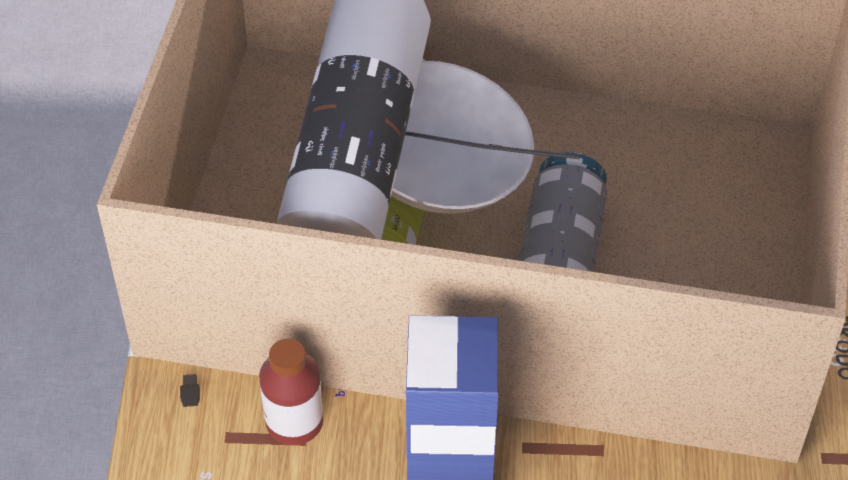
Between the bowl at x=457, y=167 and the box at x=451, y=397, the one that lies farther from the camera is the bowl.
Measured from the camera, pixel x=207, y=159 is 5.7 ft away.
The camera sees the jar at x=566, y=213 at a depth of 5.2 ft.
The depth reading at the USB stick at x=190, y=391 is 5.1 ft.
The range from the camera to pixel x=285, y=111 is 5.8 ft.
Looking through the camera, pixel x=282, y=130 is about 5.7 ft away.
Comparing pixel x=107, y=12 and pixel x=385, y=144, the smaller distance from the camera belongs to pixel x=385, y=144.
